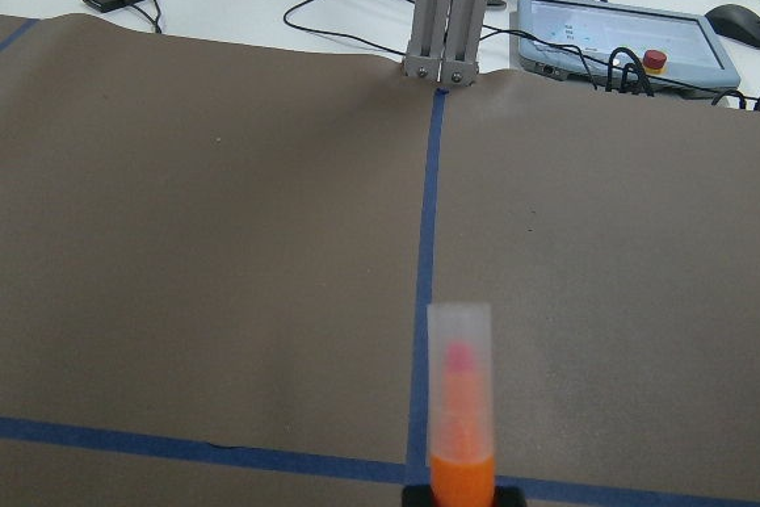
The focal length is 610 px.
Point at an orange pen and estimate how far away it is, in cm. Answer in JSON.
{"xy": [462, 453], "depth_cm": 14.3}
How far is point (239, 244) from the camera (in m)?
0.402
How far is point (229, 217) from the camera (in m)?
0.420
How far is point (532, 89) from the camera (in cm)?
58.8
